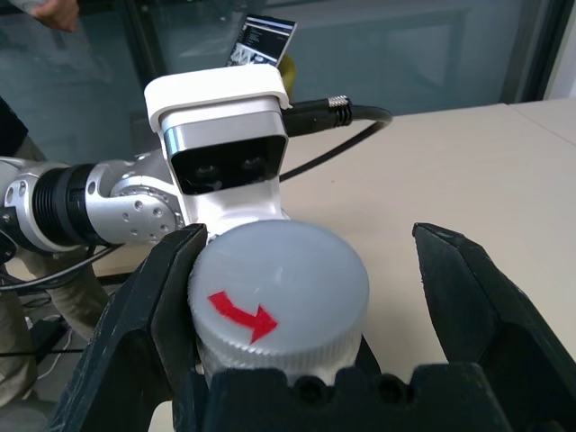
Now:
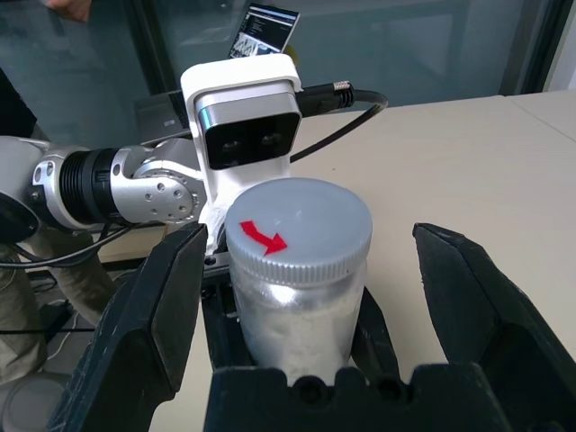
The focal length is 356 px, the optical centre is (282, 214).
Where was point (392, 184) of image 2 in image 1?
[393, 195]
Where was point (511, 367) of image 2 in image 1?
on the gripper
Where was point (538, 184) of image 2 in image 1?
[544, 194]
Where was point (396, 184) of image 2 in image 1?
[397, 196]
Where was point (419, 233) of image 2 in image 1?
on the gripper
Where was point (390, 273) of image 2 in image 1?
[391, 289]
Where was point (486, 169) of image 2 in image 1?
[489, 179]
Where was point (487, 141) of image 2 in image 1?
[489, 150]
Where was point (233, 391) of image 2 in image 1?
on the gripper
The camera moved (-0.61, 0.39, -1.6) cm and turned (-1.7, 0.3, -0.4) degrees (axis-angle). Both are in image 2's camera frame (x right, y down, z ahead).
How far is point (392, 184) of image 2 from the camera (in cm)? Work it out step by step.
In image 1: (393, 195)
Lens distortion: small
With the camera's turn undone = (393, 195) rotated by (1.7, -0.3, 0.4) degrees = (391, 185)
Parallax in x = 391 − 392 = -1 px, too small to triangulate
Estimated depth ≈ 49.7 cm
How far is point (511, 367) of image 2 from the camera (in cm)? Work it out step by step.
In image 1: it moves with the camera, so can't triangulate
Estimated depth ≈ 7.6 cm
